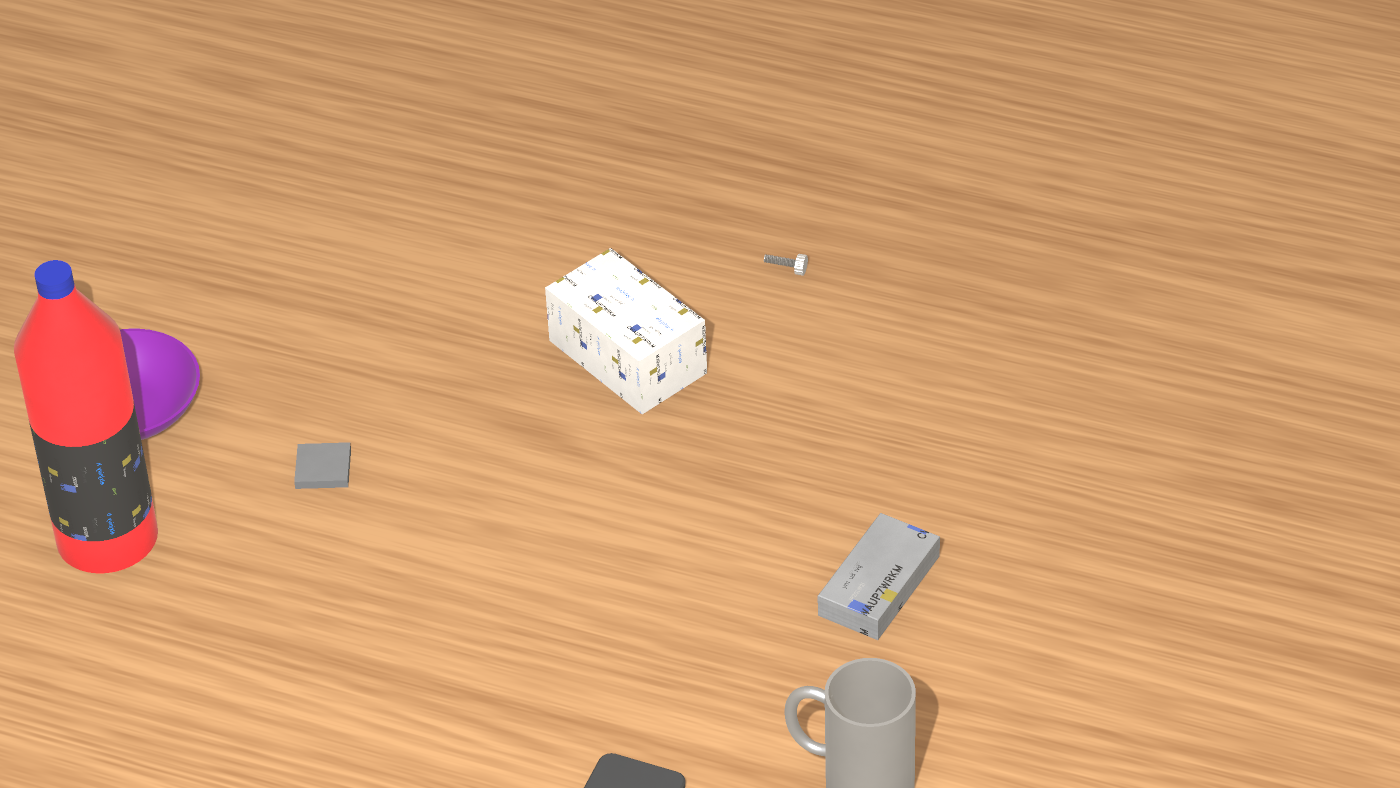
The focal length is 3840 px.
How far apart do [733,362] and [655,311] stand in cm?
9.5

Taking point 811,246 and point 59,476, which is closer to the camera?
point 59,476

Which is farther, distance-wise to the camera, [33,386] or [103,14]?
[103,14]

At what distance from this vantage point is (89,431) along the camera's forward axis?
3.17 metres

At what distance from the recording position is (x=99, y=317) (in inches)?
123.73

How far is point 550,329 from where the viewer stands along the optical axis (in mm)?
3465

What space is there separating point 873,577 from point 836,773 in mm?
228

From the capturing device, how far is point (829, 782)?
3078 millimetres

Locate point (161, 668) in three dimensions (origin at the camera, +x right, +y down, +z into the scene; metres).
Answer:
(-0.450, 0.229, 3.214)

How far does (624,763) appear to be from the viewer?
3114mm

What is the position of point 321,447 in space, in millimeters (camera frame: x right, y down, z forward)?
(-333, 47, 3380)

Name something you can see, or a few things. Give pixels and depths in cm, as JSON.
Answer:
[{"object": "tile", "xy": [322, 465], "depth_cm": 336.4}, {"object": "bottle", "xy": [84, 427], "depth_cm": 317.0}]

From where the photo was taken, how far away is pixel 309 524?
10.913ft

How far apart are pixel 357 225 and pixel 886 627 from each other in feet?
2.31

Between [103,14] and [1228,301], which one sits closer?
[1228,301]

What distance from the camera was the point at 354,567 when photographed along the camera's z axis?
328.9 centimetres

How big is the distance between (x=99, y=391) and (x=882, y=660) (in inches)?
26.78

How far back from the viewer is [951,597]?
10.637 feet
